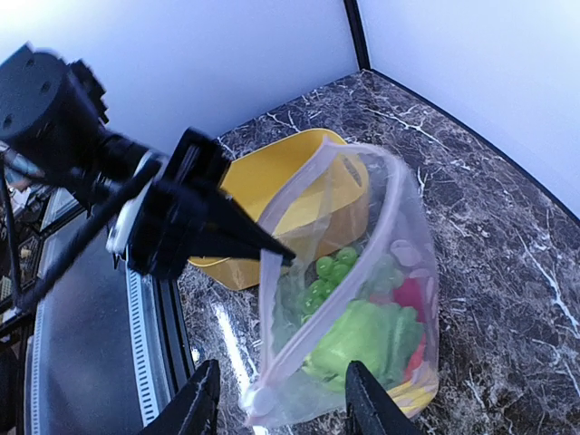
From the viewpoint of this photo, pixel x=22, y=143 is 120 millimetres away.
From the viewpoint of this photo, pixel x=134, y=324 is 547 millimetres away.
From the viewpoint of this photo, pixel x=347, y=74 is 936 millimetres away.
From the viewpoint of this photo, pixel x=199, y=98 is 821 millimetres away.
